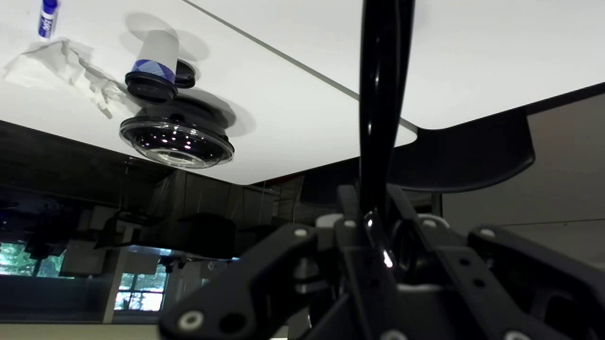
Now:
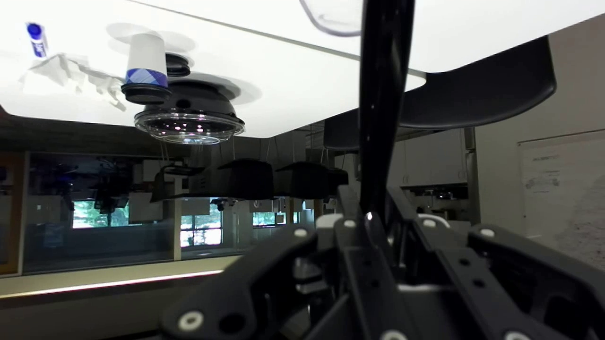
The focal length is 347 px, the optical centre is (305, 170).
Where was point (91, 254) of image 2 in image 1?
[4, 305]
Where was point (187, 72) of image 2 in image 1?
[191, 85]
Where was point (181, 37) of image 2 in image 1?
[197, 41]
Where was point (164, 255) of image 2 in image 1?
[91, 316]
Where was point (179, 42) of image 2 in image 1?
[193, 48]
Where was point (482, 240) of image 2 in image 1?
on the gripper
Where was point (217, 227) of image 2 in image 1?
[159, 292]
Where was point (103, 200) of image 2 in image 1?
[35, 247]
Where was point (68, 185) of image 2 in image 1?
[1, 223]
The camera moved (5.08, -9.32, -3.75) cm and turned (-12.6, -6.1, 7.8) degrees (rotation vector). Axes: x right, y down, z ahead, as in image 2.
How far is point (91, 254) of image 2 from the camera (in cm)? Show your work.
Match in image 1: (4, 305)
Lens distortion: small
Without the rotation = (4, 305) rotated by (12.6, 6.1, -7.8) degrees = (93, 248)
Disparity in y = 248 - 254 = -6 px, too small to triangulate
Estimated depth ≈ 507.2 cm
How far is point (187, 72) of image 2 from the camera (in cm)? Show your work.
Match in image 1: (191, 85)
Lens distortion: small
Without the rotation = (191, 85) rotated by (12.6, 6.1, -7.8) degrees = (208, 18)
Disparity in y = 18 - 72 = -54 px
Pixels from centre = 18 - 170 = -152 px
Depth = (focal length * move down - pixels from centre * move ahead) / disparity = (347 * (-9.32) - (-152) * (-3.75)) / (-54) = (-3234.04 - 570) / (-54) = -3804.04 / (-54) = 70.4 cm
